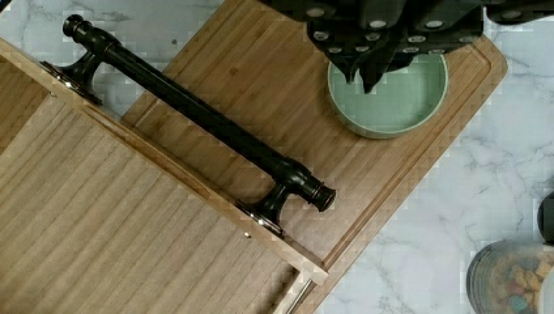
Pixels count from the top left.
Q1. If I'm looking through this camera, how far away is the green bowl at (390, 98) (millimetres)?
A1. roughly 434mm

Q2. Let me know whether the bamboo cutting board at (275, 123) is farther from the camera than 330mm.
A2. yes

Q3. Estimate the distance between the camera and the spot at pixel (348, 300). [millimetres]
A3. roughly 423mm

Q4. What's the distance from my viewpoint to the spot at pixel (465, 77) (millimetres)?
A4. roughly 439mm

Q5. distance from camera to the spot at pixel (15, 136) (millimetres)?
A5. roughly 437mm

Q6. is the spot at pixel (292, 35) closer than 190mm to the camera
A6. no

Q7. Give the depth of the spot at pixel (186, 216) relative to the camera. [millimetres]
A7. roughly 418mm

